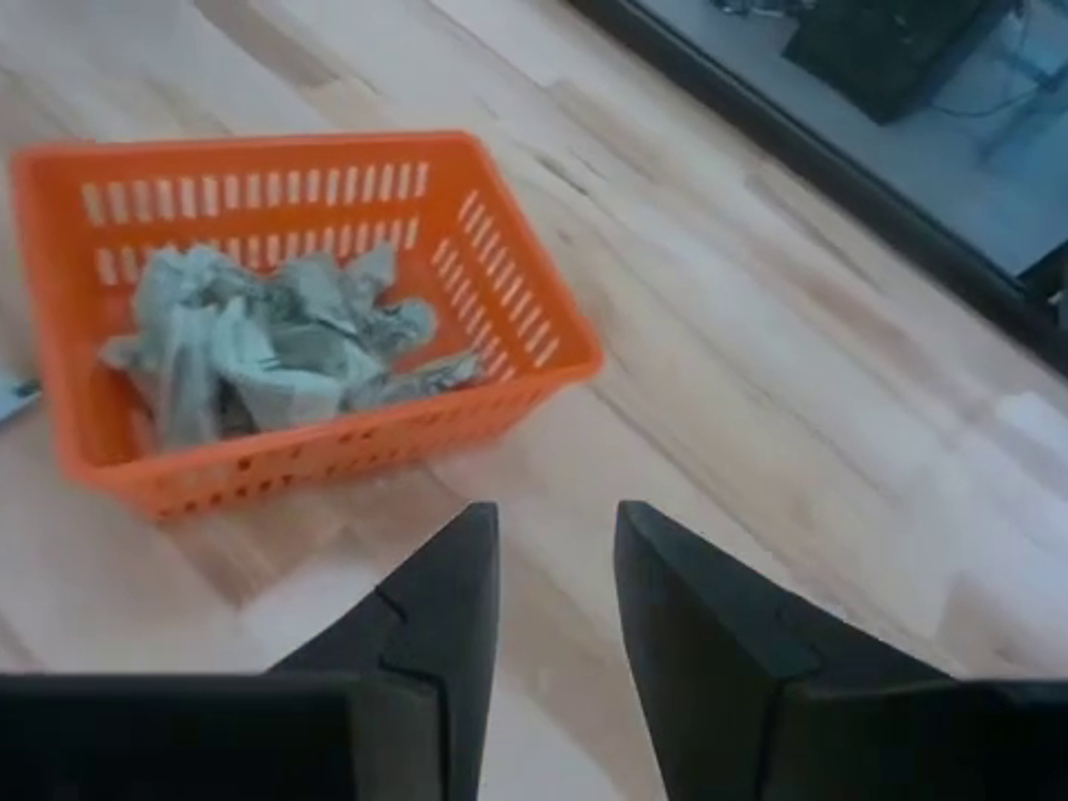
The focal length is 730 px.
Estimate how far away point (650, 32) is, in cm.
45.5
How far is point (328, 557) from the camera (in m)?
0.228
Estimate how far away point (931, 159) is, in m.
2.458
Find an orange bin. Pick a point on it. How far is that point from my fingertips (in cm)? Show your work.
Where the fingertips would meet: at (560, 530), depth ≈ 10.9 cm
Orange bin: at (268, 199), depth ≈ 25.3 cm
Ahead = object depth − fingertip depth = 25.3 − 10.9 = 14.4 cm
Right of the fingertips ≈ -8.8 cm
Down from the fingertips ≈ -9.1 cm
Straight-line distance = √(ahead² + right² + down²) = √(14.4² + (-8.8)² + (-9.1)²) = 19.2 cm
